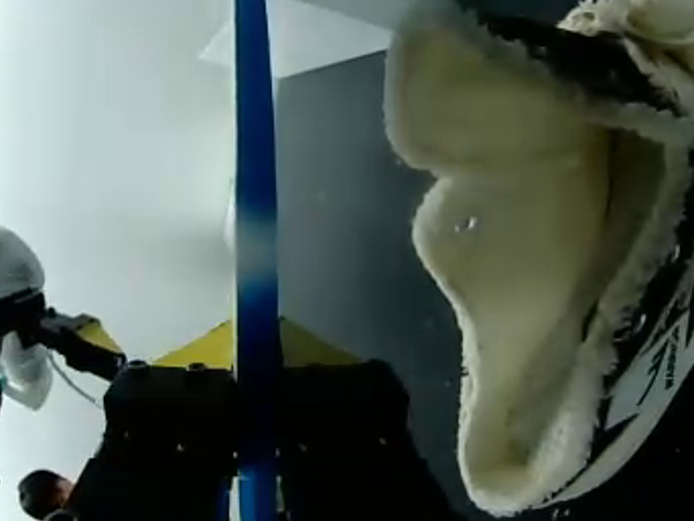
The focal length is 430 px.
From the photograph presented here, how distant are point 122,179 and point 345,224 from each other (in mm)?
1220

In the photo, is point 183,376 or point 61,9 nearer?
point 183,376

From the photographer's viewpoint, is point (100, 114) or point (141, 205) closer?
point (100, 114)

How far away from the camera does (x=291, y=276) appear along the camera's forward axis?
53.2cm

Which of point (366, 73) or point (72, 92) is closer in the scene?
point (366, 73)

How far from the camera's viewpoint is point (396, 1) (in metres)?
0.302

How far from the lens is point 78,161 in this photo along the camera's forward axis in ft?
4.074

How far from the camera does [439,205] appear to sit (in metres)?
0.140

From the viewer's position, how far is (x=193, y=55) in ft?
4.206

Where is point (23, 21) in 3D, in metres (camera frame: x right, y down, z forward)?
(-1.095, -0.786, 0.982)

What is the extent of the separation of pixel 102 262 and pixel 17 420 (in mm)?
802

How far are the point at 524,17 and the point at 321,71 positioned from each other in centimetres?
32.2

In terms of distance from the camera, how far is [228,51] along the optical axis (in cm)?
46.3

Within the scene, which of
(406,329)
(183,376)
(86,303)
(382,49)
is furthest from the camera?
(86,303)

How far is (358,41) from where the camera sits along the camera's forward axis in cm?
35.6

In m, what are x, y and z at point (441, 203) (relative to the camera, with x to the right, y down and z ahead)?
(0.031, -0.018, 0.139)

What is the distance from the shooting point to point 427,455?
27.4cm

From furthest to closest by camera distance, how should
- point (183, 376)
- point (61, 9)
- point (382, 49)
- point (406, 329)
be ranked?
point (61, 9) → point (382, 49) → point (406, 329) → point (183, 376)

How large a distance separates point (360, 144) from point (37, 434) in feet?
5.801

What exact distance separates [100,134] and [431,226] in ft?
4.779

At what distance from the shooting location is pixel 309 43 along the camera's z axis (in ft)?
1.277

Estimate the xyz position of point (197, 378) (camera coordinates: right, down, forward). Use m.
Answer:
(-0.029, 0.025, 0.082)

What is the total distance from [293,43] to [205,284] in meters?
1.327
